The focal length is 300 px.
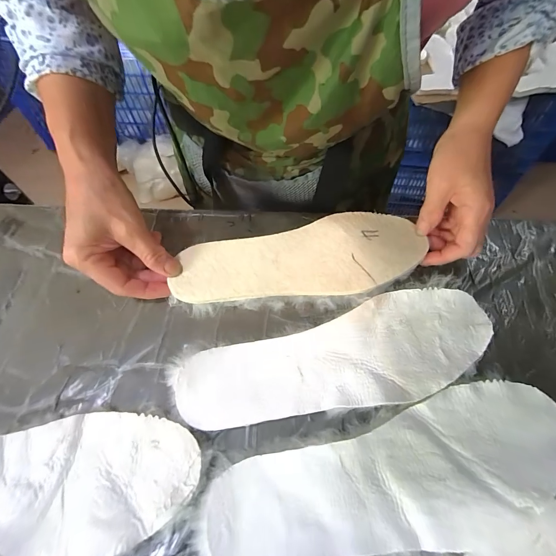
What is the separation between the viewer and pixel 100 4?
168 millimetres

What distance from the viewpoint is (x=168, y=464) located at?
209 mm

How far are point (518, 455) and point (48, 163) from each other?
2.263 metres

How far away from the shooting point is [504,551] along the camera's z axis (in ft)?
0.567

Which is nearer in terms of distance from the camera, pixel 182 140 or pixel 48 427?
pixel 48 427

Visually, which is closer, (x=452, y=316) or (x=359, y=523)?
(x=359, y=523)

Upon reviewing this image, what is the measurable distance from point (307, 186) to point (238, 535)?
32.4 cm

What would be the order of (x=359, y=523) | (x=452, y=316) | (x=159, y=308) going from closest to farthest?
(x=359, y=523) → (x=452, y=316) → (x=159, y=308)

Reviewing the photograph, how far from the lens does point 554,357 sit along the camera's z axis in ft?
0.814

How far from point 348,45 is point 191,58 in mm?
88

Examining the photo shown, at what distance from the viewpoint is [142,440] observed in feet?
0.714

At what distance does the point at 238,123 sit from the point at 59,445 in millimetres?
269

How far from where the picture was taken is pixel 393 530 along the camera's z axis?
0.182 metres

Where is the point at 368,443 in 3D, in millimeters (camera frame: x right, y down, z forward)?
(66, 118, 206)

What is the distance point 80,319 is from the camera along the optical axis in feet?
0.938

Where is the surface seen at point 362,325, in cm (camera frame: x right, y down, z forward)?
(7.4, 4.1, 25.1)

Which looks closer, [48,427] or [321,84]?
[321,84]

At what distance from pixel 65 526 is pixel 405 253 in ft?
1.085

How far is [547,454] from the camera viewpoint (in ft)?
0.639

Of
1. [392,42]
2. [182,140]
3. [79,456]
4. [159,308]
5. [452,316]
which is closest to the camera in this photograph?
[392,42]

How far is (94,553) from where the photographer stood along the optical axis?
185 mm

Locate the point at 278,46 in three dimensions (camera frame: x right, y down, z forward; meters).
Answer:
(0.001, -0.124, 0.158)

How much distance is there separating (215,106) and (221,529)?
0.908 ft
